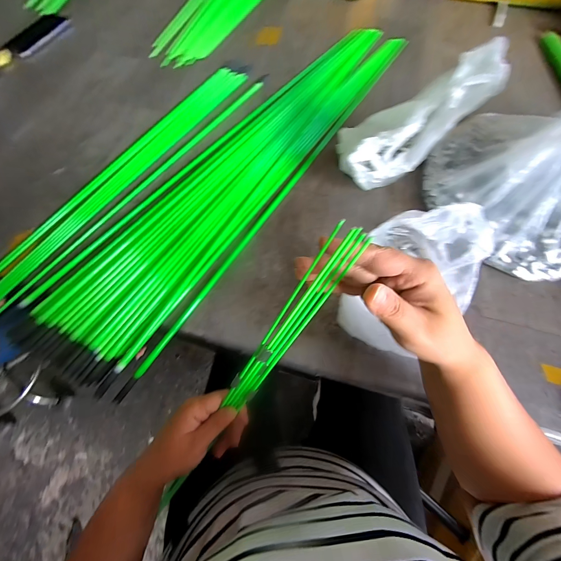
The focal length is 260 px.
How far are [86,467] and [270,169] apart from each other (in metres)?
1.240

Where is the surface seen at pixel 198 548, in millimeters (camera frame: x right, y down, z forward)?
(-83, 271, 263)

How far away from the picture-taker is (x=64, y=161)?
473 mm

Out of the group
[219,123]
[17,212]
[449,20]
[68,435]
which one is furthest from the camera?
[68,435]

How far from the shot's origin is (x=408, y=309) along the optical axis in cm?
17.4

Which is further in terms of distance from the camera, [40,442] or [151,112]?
[40,442]

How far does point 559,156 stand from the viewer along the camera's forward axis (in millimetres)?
288

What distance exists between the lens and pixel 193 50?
596 millimetres

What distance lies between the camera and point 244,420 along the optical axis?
290mm

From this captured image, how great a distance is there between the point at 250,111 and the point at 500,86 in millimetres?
398

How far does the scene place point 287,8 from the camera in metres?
0.666

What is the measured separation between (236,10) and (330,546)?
0.988 meters

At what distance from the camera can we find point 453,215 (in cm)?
31.9

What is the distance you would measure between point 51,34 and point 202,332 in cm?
82.9

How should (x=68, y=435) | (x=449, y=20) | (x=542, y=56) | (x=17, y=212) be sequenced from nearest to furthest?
(x=17, y=212)
(x=542, y=56)
(x=449, y=20)
(x=68, y=435)

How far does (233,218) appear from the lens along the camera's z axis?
1.383 feet

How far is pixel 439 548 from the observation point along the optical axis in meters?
0.196

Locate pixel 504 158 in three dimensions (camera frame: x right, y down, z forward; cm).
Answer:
(28.2, -15.4, 32.8)

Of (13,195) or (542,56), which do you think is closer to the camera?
(13,195)

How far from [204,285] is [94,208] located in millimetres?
239

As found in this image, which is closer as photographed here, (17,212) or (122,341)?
(122,341)

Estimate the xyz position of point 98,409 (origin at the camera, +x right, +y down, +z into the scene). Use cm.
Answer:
(-70.9, 50.1, 101.3)

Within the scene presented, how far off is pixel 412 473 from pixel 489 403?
32.7 centimetres
